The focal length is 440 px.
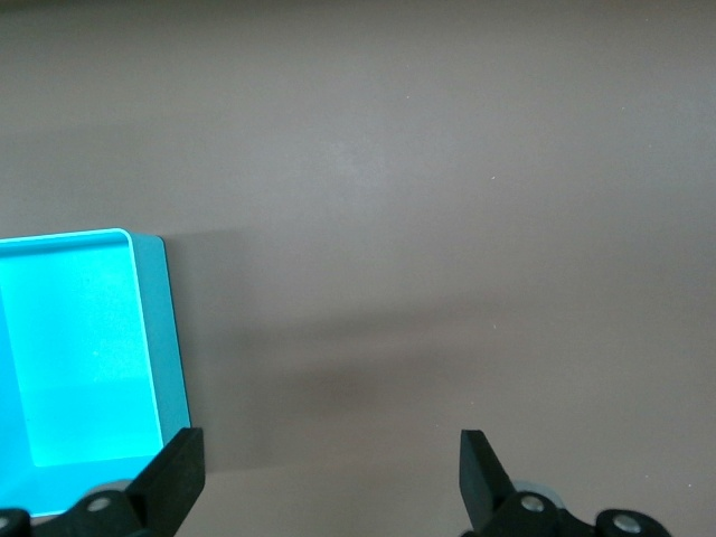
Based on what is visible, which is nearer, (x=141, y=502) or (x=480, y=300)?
(x=141, y=502)

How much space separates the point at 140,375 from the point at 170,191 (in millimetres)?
238

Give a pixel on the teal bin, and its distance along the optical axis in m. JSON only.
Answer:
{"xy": [158, 337], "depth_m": 0.481}

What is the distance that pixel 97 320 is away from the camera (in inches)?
21.44

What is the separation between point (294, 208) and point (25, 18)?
378 millimetres

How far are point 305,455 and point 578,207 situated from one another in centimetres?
47.6

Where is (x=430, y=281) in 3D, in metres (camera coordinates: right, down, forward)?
(0.087, 0.010, 0.549)

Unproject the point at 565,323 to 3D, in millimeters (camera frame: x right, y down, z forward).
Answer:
(264, 65, 559)

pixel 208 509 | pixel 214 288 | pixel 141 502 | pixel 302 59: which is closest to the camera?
pixel 141 502

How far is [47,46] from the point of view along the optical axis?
50.6 cm

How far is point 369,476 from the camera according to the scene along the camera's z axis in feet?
1.90

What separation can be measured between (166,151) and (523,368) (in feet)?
1.73

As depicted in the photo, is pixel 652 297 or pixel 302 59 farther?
pixel 652 297

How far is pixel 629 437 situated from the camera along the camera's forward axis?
1.903 feet

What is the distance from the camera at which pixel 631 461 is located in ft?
1.92

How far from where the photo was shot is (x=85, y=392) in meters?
0.56

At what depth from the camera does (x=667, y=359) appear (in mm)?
568

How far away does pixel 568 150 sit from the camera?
0.53 meters
